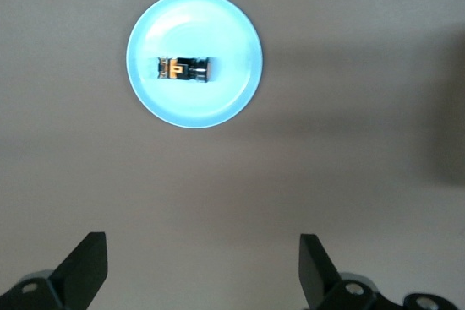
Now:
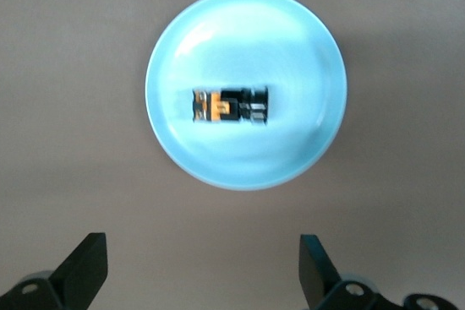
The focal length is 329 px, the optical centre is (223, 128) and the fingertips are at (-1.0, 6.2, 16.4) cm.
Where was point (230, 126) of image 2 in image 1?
[182, 82]
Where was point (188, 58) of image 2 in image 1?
[157, 35]
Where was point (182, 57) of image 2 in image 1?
[153, 34]
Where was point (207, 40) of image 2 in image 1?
[171, 24]
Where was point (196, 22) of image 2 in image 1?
[164, 11]
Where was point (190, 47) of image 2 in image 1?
[159, 28]
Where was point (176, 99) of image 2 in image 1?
[147, 64]
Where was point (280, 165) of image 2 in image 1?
[215, 111]
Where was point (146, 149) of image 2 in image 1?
[125, 98]
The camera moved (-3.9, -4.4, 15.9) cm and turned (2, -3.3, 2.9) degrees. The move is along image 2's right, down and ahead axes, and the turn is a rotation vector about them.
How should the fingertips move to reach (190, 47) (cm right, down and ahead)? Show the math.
Same point in image 1: (159, 28)
Lens distortion: small
With the camera's turn undone = (159, 28) rotated by (-2, 3.3, -2.9) degrees = (174, 44)
Disparity in x = 174 - 190 = -16 px
Pixels from centre = 174 - 223 = -49 px
Depth = (focal length * move right - pixels from centre * move ahead) / disparity = (329 * (-3.9) - (-49) * 15.9) / (-16) = (-1283.1 - (-779.1)) / (-16) = -504 / (-16) = 31.5 cm
Right of the camera = (x - centre x) * depth / focal length = (190 - 223) * 31.5 / 329 = -3.2 cm
Down from the camera = (y - centre y) * depth / focal length = (47 - 128) * 31.5 / 329 = -7.8 cm
From the fingertips = (right, down, depth) - fingertips = (-3.2, -7.8, 31.5) - (-1.0, 6.2, 16.4) = (-2.2, -14.0, 15.1) cm
Between the fingers? no
